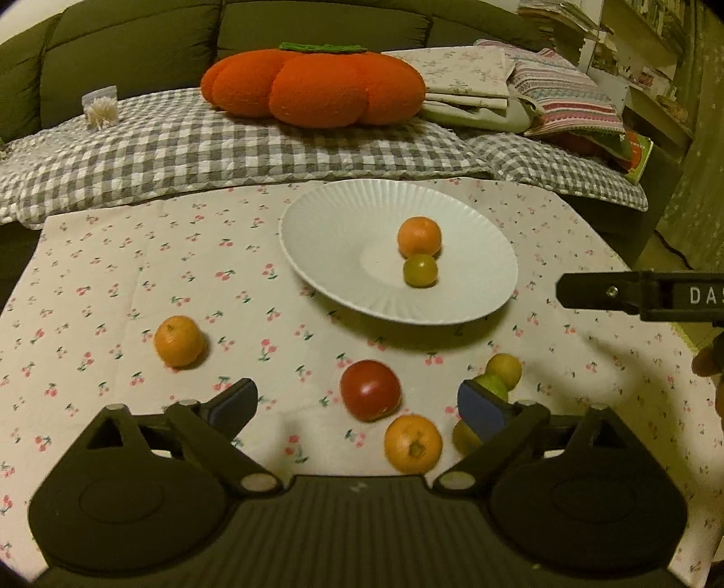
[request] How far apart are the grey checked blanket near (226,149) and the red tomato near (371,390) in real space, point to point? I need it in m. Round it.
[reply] ~0.35 m
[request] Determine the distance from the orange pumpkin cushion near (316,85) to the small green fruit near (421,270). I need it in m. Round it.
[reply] ~0.28 m
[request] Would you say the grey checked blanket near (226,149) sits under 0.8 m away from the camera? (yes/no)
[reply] yes
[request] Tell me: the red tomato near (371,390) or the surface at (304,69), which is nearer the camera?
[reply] the red tomato near (371,390)
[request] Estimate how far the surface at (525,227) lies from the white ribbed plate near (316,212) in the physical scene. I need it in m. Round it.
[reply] ~0.29 m
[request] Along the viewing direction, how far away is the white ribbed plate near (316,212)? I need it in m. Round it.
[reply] ~0.31 m
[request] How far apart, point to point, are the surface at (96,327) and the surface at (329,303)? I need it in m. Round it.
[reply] ~0.20 m
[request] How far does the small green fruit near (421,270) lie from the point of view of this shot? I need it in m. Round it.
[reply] ~0.28 m
